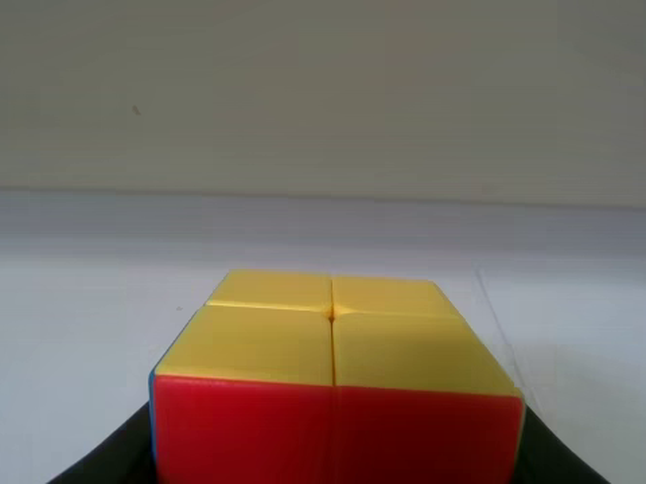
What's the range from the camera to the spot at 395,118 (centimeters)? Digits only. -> 21.7
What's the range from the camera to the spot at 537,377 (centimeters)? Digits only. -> 15.4
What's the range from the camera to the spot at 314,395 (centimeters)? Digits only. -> 6.2
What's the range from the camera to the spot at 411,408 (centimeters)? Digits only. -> 6.3
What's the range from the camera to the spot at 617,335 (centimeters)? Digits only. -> 17.4
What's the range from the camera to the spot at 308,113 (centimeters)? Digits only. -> 21.2
